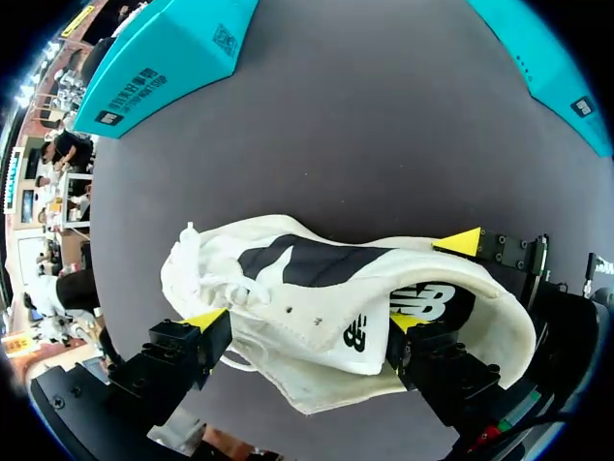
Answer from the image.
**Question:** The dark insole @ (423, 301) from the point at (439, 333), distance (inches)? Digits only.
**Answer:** 2.7

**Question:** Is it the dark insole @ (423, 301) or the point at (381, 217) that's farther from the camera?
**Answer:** point at (381, 217)

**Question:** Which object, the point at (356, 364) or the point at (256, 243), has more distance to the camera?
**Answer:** point at (256, 243)

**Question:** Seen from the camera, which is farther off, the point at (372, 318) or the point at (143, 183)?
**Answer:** point at (143, 183)

